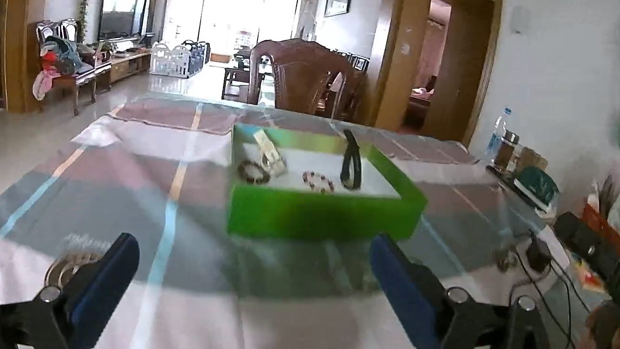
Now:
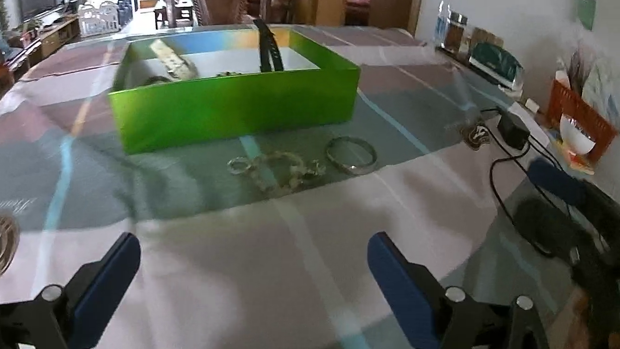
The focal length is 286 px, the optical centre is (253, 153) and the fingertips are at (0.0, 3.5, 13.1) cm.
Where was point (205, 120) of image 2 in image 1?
[300, 222]
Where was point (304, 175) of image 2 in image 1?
[373, 284]
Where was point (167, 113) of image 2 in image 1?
[275, 212]
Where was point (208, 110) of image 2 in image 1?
[303, 215]
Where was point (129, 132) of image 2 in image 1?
[237, 218]
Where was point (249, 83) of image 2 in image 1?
[339, 201]
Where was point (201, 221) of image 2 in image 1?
[292, 306]
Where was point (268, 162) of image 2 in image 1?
[346, 269]
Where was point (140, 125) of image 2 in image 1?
[249, 216]
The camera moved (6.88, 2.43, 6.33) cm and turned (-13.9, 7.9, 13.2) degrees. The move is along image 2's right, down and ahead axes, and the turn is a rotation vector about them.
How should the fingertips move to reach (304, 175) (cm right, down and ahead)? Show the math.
Match in image 1: (373, 284)
Lens distortion: too large to triangulate
Estimated depth ≈ 26.7 cm
Right of the camera = (x − centre x) × depth ÷ focal length = (304 − 253) × 26.7 ÷ 286 = 4.8 cm
Down from the camera = (y − centre y) × depth ÷ focal length = (175 − 153) × 26.7 ÷ 286 = 2.1 cm
From the fingertips = (right, down, depth) − fingertips = (4.8, 2.1, 26.7) − (0.0, 3.5, 13.1) = (4.8, -1.4, 13.6) cm
Between the fingers? no
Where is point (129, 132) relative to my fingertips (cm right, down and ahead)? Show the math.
Match in image 1: (237, 218)
Lens distortion: too large to triangulate
Estimated depth ≈ 26.4 cm
Right of the camera ≈ -12.4 cm
Down from the camera ≈ -2.1 cm
From the fingertips = (right, down, depth) − fingertips = (-12.4, -2.1, 26.4) − (0.0, 3.5, 13.1) = (-12.4, -5.6, 13.3) cm
Between the fingers? no
